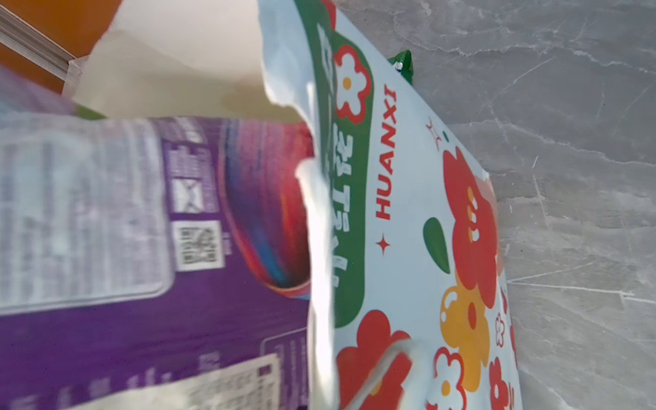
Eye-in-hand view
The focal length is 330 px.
- Estimate the camera's range to pixel (128, 347). I need it in mm.
- Roughly 71 mm
- From this vantage point, how far off is pixel (591, 123) in mm?
- Roughly 321 mm
- Depth estimate for pixel (385, 182), please. I need it in mm.
- Roughly 129 mm
- Depth reading at pixel (550, 188) in mm?
- Roughly 317 mm
